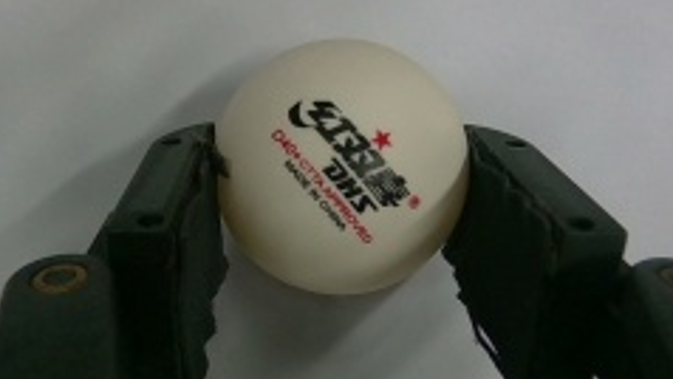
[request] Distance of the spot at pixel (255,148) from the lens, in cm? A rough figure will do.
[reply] Looks like 7cm.
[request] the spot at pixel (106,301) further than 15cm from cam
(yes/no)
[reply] No.
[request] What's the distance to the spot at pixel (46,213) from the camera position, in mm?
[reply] Around 109mm.
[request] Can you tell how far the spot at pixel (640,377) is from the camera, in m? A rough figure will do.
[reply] That's 0.06m.
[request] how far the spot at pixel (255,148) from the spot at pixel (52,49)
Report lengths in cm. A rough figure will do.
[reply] approx 6cm
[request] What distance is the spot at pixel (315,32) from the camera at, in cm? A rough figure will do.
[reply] That's 12cm.
